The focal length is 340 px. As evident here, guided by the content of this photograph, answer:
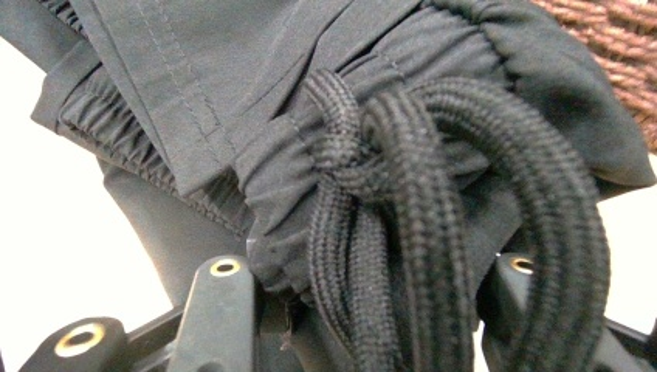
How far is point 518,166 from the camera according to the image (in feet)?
0.164

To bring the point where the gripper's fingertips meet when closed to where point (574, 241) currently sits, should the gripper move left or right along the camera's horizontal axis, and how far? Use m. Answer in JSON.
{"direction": "right", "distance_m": 0.026}

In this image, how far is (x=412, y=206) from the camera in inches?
2.00

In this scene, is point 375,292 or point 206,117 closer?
point 375,292

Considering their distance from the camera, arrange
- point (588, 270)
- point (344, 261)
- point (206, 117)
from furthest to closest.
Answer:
point (206, 117) > point (344, 261) > point (588, 270)

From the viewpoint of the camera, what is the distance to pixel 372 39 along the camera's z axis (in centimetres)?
7.6

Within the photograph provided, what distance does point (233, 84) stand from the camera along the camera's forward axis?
10.0 cm

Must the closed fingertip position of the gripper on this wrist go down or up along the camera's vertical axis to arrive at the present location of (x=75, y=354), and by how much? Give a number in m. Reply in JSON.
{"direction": "down", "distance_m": 0.023}

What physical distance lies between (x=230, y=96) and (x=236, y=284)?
54 mm

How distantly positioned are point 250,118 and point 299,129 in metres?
0.023

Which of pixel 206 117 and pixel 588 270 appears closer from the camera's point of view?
pixel 588 270

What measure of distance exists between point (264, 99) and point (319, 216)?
4.0 centimetres

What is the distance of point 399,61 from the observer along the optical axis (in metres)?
0.071

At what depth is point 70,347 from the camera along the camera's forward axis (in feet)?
0.197

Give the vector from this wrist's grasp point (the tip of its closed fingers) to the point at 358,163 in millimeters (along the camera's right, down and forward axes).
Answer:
(-3, -11, -47)

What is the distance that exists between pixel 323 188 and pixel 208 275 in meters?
0.035

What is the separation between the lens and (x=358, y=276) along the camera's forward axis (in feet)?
0.214

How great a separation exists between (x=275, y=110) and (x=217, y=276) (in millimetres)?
44

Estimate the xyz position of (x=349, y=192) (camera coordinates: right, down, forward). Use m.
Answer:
(0.004, 0.001, 0.067)

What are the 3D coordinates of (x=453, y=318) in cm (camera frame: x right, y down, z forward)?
(1.9, 2.0, 5.0)

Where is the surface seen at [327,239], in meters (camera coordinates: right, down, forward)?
(0.000, 0.011, 0.068)

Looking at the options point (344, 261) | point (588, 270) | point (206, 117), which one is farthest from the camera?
point (206, 117)

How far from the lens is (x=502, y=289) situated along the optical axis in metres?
0.071

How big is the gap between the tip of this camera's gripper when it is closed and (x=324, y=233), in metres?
0.045

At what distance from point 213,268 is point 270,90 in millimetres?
48

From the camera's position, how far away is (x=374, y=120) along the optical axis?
0.197ft

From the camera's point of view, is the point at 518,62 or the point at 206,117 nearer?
the point at 518,62
